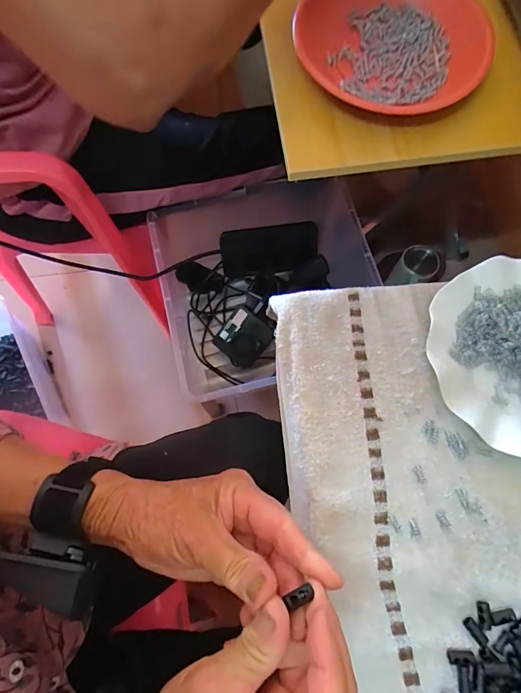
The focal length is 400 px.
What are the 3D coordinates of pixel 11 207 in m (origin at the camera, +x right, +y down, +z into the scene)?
(-0.316, -0.175, 0.520)

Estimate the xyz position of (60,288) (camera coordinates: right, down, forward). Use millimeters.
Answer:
(-469, -134, 952)

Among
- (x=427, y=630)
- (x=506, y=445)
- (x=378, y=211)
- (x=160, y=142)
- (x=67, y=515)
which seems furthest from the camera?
(x=378, y=211)

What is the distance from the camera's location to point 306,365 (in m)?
0.357

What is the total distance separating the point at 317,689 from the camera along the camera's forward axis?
0.611 feet

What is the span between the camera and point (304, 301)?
0.381 m

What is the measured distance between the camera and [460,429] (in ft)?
1.121

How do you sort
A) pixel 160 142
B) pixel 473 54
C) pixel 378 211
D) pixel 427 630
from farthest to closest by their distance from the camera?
pixel 378 211 → pixel 160 142 → pixel 473 54 → pixel 427 630

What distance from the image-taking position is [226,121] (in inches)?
23.10

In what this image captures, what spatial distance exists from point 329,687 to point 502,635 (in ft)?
0.624

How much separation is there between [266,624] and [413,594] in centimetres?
15.8

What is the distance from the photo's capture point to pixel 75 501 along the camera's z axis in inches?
10.38

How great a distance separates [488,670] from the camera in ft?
0.895

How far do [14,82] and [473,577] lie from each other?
639mm

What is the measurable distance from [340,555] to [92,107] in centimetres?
40.4

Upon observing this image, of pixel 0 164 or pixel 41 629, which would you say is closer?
pixel 41 629

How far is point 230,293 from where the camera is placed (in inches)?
27.58

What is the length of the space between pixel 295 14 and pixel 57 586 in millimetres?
545

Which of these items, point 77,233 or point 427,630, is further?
point 77,233

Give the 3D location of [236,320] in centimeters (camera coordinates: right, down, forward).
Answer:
(-3.7, -3.9, 62.0)

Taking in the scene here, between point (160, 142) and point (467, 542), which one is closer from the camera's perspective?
point (467, 542)

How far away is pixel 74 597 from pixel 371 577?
21.5 centimetres

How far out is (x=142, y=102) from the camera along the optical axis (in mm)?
319
